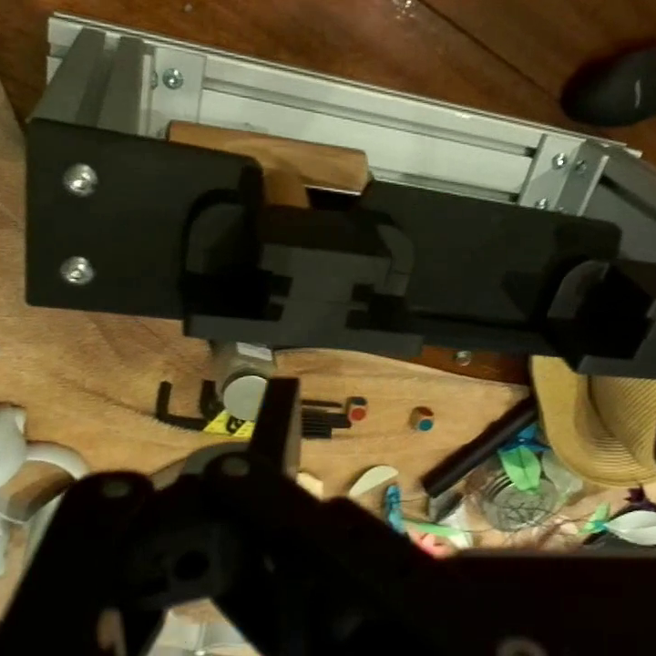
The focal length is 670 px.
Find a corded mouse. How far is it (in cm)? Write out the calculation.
Location: (626, 87)
Endpoints: (616, 56), (636, 122)
Apparent size = √((636 − 616)² + (122 − 56)²) = 69 px
True size ≈ 5.8 cm
Depth = focal length × true size / apparent size = 670 × 5.8 / 69 = 56.3 cm
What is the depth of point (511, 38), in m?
0.540
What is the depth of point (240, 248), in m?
0.285
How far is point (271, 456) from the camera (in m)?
0.125
